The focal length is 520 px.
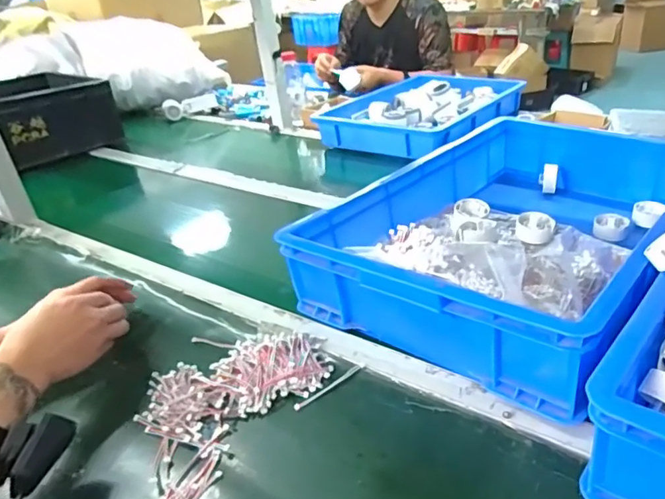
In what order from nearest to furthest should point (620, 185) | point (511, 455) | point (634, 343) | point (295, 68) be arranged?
point (634, 343) → point (511, 455) → point (620, 185) → point (295, 68)

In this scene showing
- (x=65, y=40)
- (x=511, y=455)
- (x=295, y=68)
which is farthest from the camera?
(x=65, y=40)

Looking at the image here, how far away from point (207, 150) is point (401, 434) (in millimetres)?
1571

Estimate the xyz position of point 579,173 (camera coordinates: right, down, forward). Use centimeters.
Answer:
(48.0, -14.8, 94.3)

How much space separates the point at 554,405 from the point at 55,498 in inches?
19.45

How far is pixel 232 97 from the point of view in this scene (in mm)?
1968

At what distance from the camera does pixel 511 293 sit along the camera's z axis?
20.93 inches

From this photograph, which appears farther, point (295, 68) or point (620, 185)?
point (295, 68)

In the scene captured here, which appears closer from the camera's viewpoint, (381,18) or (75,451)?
(75,451)

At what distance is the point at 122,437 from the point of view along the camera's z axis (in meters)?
0.598

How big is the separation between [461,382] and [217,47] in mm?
2345

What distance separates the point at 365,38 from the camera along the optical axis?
6.824 feet

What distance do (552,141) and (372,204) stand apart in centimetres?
42.4

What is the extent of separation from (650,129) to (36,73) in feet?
5.970

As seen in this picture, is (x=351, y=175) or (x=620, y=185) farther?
(x=351, y=175)

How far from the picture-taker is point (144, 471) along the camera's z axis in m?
0.550

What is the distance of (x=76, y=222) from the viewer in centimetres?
162.9

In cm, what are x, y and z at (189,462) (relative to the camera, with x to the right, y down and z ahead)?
(-13.8, 21.5, 54.9)

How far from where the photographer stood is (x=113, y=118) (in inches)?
64.80

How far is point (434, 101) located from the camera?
1456 millimetres

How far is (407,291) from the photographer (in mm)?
552

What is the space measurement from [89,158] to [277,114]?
0.547 m

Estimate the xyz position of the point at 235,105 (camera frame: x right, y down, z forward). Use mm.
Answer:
(-314, -493, 1886)
